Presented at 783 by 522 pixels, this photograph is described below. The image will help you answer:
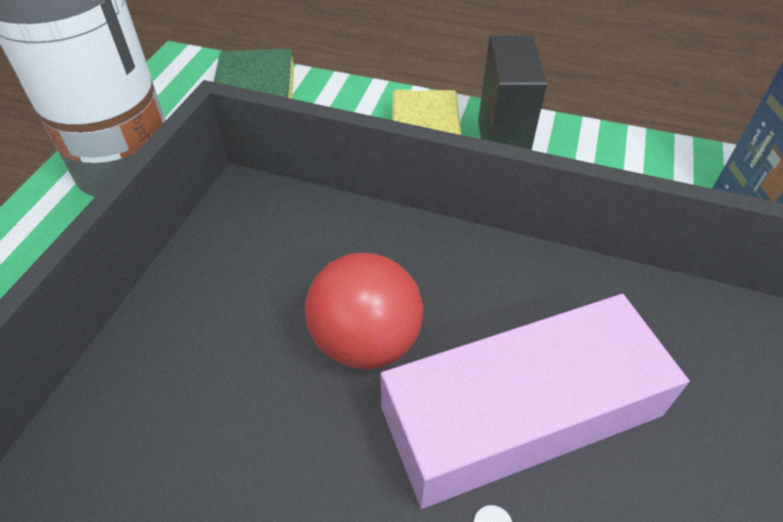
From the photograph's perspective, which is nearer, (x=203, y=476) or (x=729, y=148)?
(x=203, y=476)

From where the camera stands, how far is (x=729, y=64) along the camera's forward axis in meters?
1.977

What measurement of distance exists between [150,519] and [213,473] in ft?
0.131

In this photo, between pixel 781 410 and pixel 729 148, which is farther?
pixel 729 148

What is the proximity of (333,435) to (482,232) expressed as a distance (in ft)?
0.654

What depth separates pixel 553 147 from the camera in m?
0.550

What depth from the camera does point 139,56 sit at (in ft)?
1.496

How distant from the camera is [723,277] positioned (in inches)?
17.49

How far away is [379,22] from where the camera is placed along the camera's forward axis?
84.07 inches

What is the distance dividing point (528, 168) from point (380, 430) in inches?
8.08

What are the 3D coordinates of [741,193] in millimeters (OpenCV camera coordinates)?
(274, -53, 476)

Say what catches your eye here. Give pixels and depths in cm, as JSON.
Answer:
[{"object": "box", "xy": [511, 91], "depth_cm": 46.7}]

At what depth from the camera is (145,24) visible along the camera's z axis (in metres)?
2.120

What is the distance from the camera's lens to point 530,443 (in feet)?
1.069

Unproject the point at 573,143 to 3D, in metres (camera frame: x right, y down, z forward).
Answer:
(0.166, -0.107, 0.554)

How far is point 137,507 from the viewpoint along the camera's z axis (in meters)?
0.344

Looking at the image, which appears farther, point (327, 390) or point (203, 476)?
point (327, 390)

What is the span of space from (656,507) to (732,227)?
19.1cm
